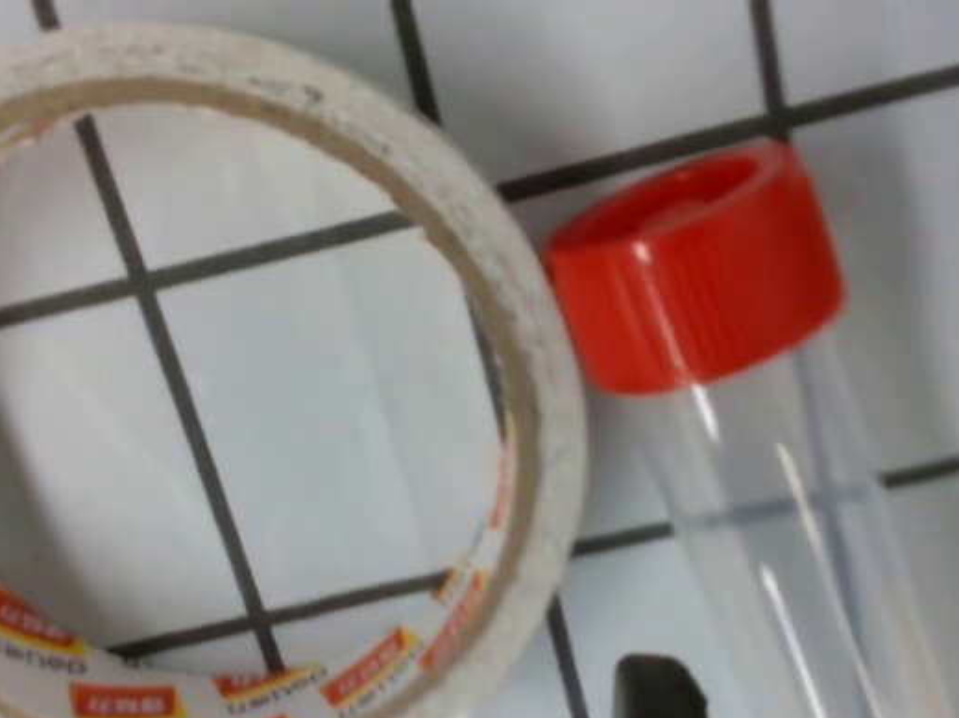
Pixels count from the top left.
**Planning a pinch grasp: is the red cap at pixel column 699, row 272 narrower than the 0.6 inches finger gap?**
no

